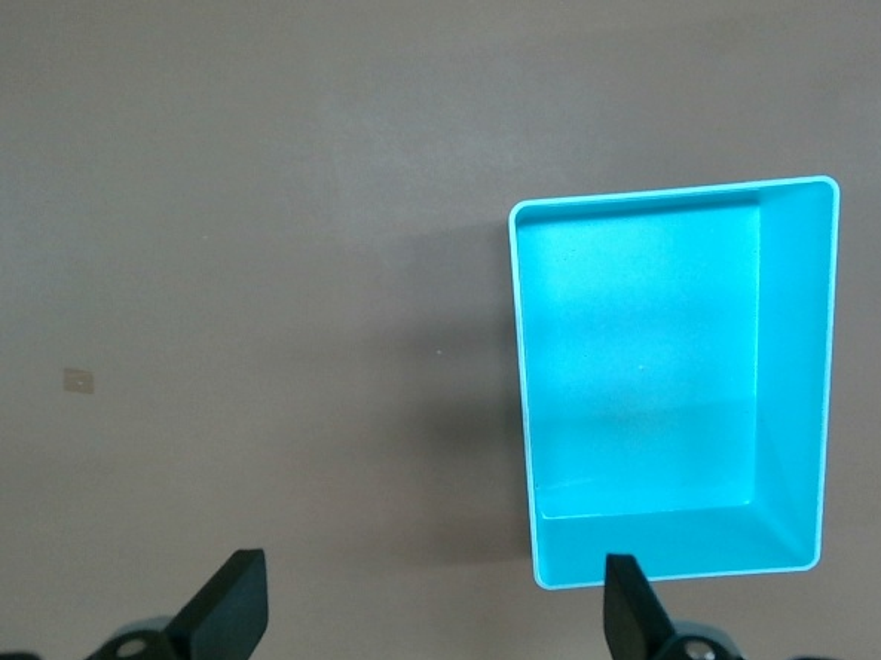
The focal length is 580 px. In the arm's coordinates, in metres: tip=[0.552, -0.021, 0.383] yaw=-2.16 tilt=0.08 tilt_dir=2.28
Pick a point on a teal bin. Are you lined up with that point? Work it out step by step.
Teal bin: at (788, 370)
Where the gripper would land: (471, 345)
Offset right in the picture ~ 0.272 m
Offset up in the picture ~ -0.014 m
Picture right, in the arm's axes = (cos(yaw), sin(yaw)) = (cos(-2.16), sin(-2.16)) = (-0.556, -0.831)
Picture up, in the arm's axes = (-sin(yaw), cos(yaw)) = (0.831, -0.556)
Move = offset right * picture right + offset up * picture up = 0.272 * (-0.556, -0.831) + (-0.014) * (0.831, -0.556) = (-0.163, -0.218) m
New position = tip + move = (0.552, -0.021) + (-0.163, -0.218) = (0.389, -0.239) m
Distance to move = sqrt((-0.163)**2 + (-0.218)**2) = 0.272 m
Lined up (within 0.02 m)? 0.272 >= 0.02, so no
